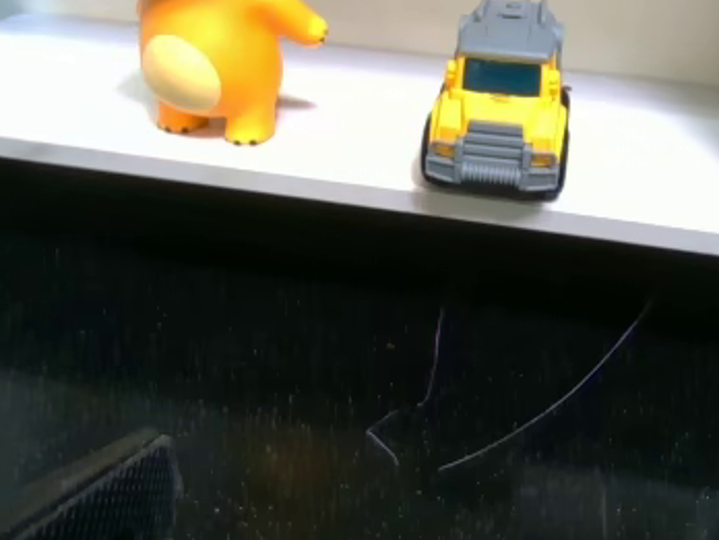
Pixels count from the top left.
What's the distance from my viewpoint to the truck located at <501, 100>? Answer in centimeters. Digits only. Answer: 27.1
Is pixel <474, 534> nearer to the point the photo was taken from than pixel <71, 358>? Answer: yes
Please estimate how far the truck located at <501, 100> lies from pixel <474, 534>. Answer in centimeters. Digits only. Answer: 17.6
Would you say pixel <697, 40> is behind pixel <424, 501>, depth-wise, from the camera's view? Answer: yes
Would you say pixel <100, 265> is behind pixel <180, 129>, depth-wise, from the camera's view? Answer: yes
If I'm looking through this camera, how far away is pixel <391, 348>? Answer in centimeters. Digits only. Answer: 35.6
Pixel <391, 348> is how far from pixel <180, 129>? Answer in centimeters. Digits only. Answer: 15.5
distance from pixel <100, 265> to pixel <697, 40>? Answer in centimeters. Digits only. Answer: 39.6
